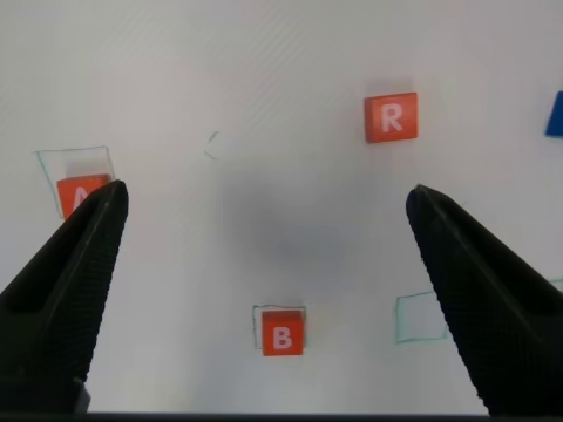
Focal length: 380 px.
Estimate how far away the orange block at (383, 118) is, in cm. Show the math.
Actual size ≈ 3.2 cm
Opposite edges: (365, 120), (416, 115)
Size in pixels = √((416 − 365)² + (120 − 115)²) = 51 px
Distance from the camera = focal length × actual size ÷ size in pixels = 380 × 3.2 ÷ 51 = 23.8 cm
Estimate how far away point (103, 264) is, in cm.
10.3
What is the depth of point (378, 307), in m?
0.29
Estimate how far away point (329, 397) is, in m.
0.30
